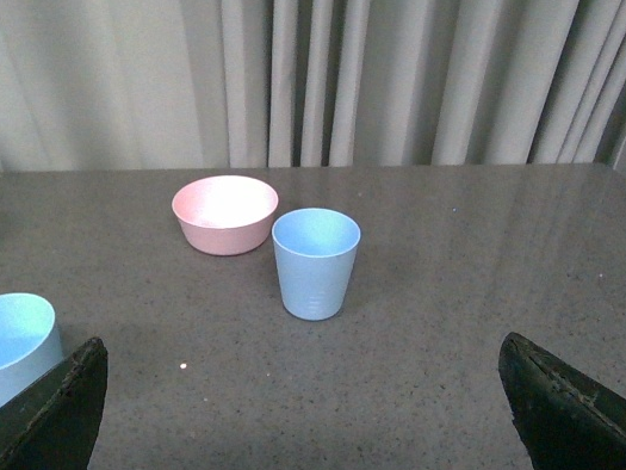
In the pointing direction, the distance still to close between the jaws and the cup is 0.25m.
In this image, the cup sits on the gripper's right.
